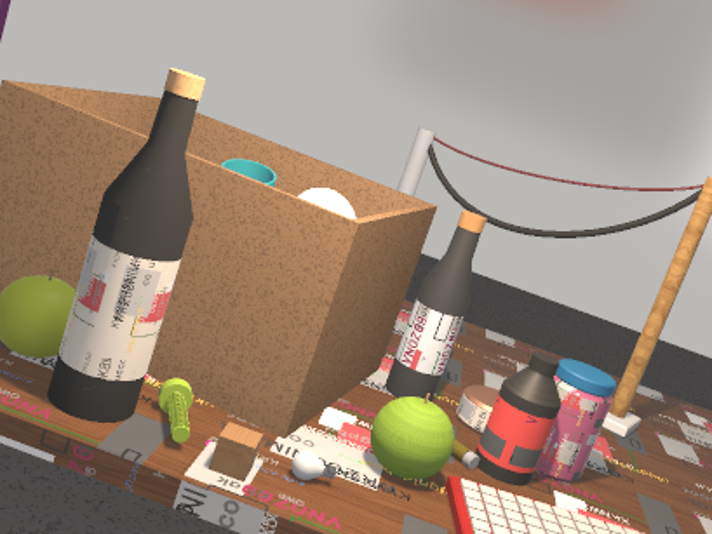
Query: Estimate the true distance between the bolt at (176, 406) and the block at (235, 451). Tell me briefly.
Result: Roughly 83 millimetres in a straight line.
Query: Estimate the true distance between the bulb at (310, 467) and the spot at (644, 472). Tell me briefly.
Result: Roughly 514 millimetres in a straight line.
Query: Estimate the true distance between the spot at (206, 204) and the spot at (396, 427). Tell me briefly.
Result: Roughly 275 millimetres in a straight line.
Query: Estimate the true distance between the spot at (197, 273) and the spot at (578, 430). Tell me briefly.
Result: Roughly 436 millimetres in a straight line.
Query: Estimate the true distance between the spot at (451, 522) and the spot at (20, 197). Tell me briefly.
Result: Roughly 534 millimetres in a straight line.
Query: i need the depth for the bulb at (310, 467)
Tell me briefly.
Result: It's roughly 807 millimetres from the lens.
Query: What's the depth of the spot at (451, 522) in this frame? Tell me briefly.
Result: Depth: 833 millimetres.
